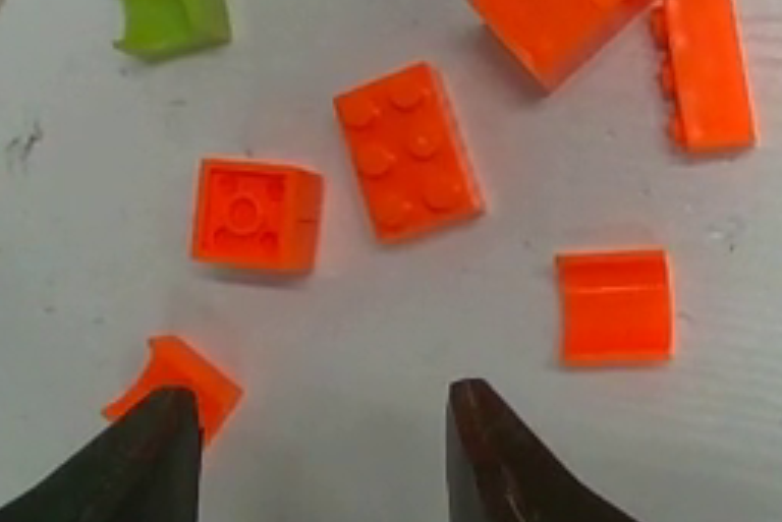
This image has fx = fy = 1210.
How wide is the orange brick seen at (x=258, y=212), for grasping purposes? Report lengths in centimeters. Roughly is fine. Something like 2 cm.
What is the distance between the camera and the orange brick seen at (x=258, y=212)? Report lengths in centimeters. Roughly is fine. It's 19 cm away.
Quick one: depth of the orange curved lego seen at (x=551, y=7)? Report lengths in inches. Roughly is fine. Roughly 7 in.
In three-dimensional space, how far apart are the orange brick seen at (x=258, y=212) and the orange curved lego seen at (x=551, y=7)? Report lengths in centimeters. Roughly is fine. Approximately 5 cm.
